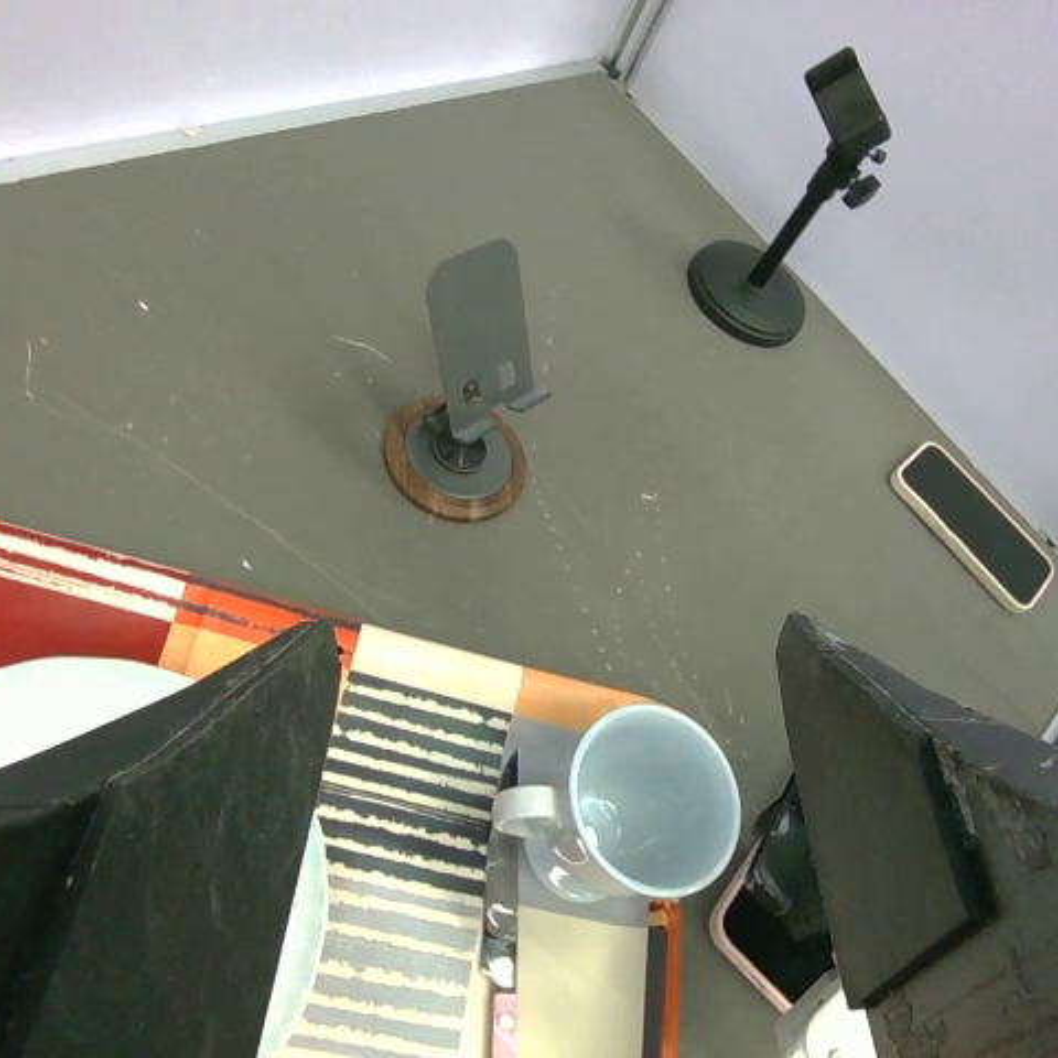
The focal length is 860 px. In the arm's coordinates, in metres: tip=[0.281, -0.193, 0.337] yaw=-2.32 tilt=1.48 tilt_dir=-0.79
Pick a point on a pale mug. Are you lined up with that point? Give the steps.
Pale mug: at (642, 816)
Spot straight below the gripper: (323, 932)
Offset right in the image ≈ 0.148 m
Offset up in the image ≈ 0.058 m
Image right, in the arm's axes = (cos(yaw), sin(yaw)) = (cos(-2.32), sin(-2.32)) = (-0.681, -0.732)
Image up, in the arm's axes = (-sin(yaw), cos(yaw)) = (0.732, -0.681)
Move = offset right × image right + offset up × image up = 0.148 × (-0.681, -0.732) + 0.058 × (0.732, -0.681) = (-0.058, -0.148) m
Goal = tip + move = (0.281, -0.193) + (-0.058, -0.148) = (0.223, -0.341) m
Length of the move = √((-0.058)² + (-0.148)²) = 0.159 m
Lined up (within 0.02 m)? 0.159 ≥ 0.02, so no
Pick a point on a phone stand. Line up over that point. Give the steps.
Phone stand: at (457, 468)
Spot straight below the gripper: (323, 932)
Offset right in the image ≈ 0.041 m
Offset up in the image ≈ 0.269 m
Image right, in the arm's axes = (cos(yaw), sin(yaw)) = (cos(-2.32), sin(-2.32)) = (-0.681, -0.732)
Image up, in the arm's axes = (-sin(yaw), cos(yaw)) = (0.732, -0.681)
Move = offset right × image right + offset up × image up = 0.041 × (-0.681, -0.732) + 0.269 × (0.732, -0.681) = (0.169, -0.213) m
Goal = tip + move = (0.281, -0.193) + (0.169, -0.213) = (0.450, -0.406) m
Length of the move = √(0.169² + (-0.213)²) = 0.272 m
Lined up to begin with (within 0.02 m)? 0.272 ≥ 0.02, so no
